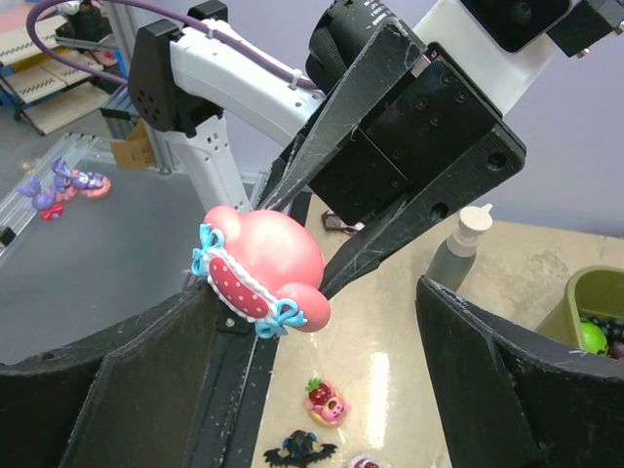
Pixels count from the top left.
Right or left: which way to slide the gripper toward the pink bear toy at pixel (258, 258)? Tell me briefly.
Left, I think.
